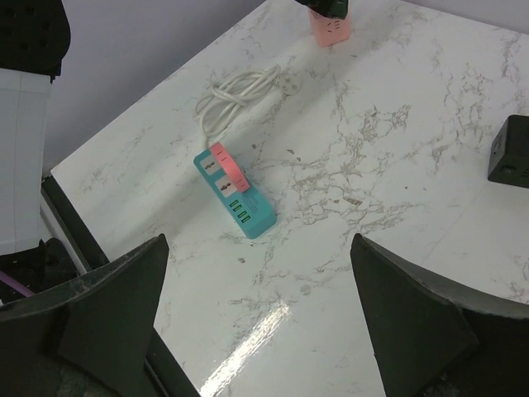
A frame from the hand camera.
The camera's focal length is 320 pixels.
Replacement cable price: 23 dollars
Need to know: does aligning with the teal power strip @ (236, 194) require a leftward move of the jaws?
Yep

Ignoring left-right and up-down, how far ahead of the fingers along the approach axis is the teal power strip @ (236, 194)?
The along-axis distance from the fingertips to the teal power strip @ (236, 194) works out to 21.3 cm.

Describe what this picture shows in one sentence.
A gripper with two dark fingers is over a white, marble-patterned table holding a teal and pink block-shaped object, a bundled white cable, a black block and a pink object near the top edge.

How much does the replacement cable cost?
23 dollars

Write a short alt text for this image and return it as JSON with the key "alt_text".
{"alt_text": "View from a gripper over a white marble-patterned table with a teal and pink object, a coiled white cable and a black block"}

